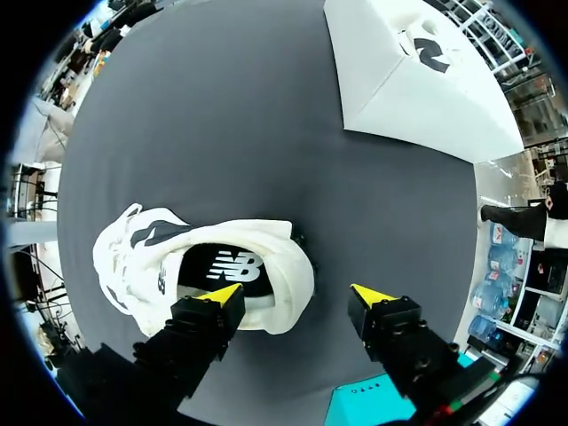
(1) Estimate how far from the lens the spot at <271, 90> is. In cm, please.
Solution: 20.2
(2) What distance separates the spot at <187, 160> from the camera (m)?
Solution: 0.192
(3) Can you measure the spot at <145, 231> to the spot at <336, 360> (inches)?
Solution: 11.6
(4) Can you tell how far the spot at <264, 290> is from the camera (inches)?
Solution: 6.3
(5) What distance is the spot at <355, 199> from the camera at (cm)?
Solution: 21.3
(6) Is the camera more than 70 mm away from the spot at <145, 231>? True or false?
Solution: true
